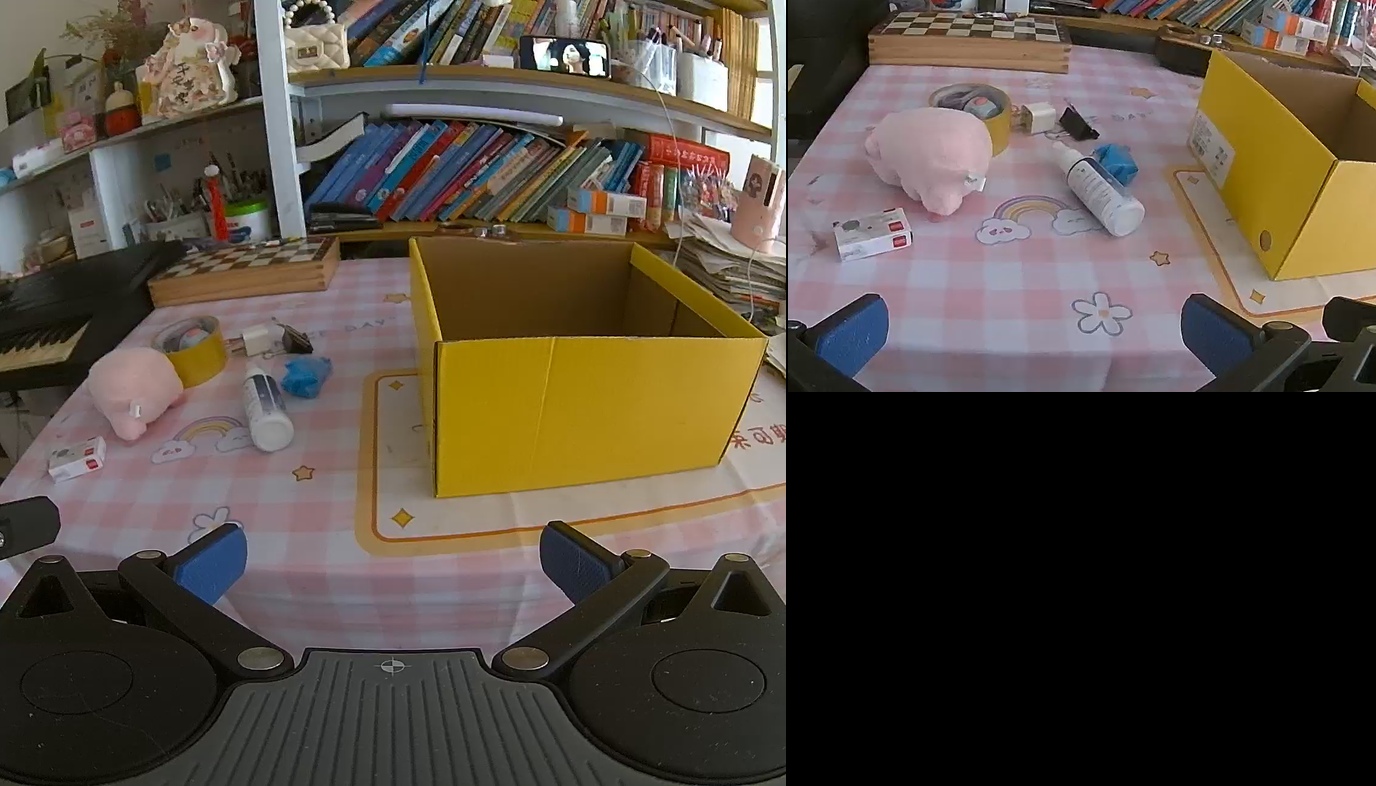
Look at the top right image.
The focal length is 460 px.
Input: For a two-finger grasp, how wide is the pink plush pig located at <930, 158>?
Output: 7.6 cm
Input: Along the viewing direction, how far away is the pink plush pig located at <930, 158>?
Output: 32.5 cm
